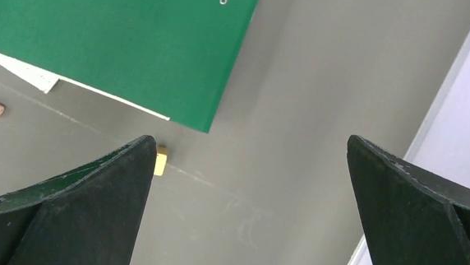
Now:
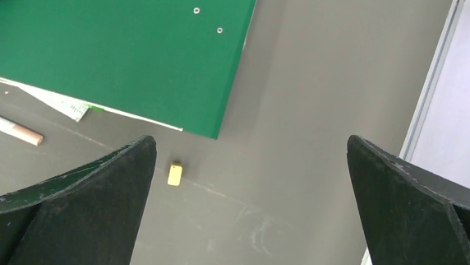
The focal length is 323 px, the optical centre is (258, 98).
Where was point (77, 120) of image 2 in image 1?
[46, 91]
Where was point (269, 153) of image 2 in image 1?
[267, 142]
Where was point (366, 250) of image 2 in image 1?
[359, 248]
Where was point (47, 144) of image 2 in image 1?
[9, 116]
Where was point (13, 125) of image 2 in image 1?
out of view
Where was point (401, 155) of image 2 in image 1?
[407, 153]
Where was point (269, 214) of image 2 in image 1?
[260, 207]
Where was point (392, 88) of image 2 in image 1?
[410, 80]
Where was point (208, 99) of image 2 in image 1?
[202, 86]
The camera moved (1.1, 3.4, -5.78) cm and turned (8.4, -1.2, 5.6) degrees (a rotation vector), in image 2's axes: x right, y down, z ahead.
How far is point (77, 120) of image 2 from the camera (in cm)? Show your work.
In image 1: (46, 91)
Lens distortion: small
With the camera's turn undone = (46, 91) rotated by (-8.4, 1.2, -5.6) degrees = (56, 159)
Parallax in y = 159 - 120 = 39 px
Pixels from centre = 159 - 98 = 61 px
Depth = (focal length * move down - pixels from centre * move ahead) / parallax = (323 * 3.4 - 61 * (-5.78)) / 39 = (1098.2 - (-352.58)) / 39 = 1450.78 / 39 = 37.2 cm
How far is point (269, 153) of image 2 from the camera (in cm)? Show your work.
In image 1: (267, 142)
Lens distortion: small
With the camera's turn undone = (267, 142) rotated by (-8.4, 1.2, -5.6) degrees = (281, 190)
Parallax in y = 190 - 153 = 37 px
Pixels from centre = 190 - 98 = 92 px
Depth = (focal length * move down - pixels from centre * move ahead) / parallax = (323 * 3.4 - 92 * (-5.78)) / 37 = (1098.2 - (-531.76)) / 37 = 1629.96 / 37 = 44.1 cm
